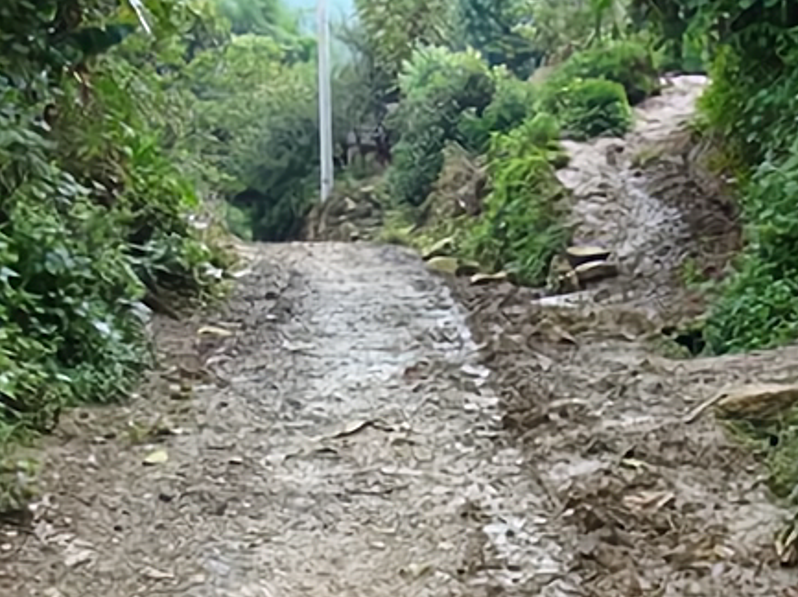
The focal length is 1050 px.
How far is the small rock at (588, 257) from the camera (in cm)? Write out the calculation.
Edges: (566, 261), (611, 251)
Physical size ≈ 32.9 cm
Apparent size = √((611 - 566)² + (261 - 251)²) = 46 px
Depth = focal length · physical size / apparent size = 1050 · 32.9 / 46 = 751.0 cm
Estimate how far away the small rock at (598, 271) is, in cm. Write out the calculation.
Edges: (572, 278), (617, 262)
Physical size ≈ 33.2 cm
Apparent size = √((617 - 572)² + (278 - 262)²) = 48 px
Depth = focal length · physical size / apparent size = 1050 · 33.2 / 48 = 726.2 cm
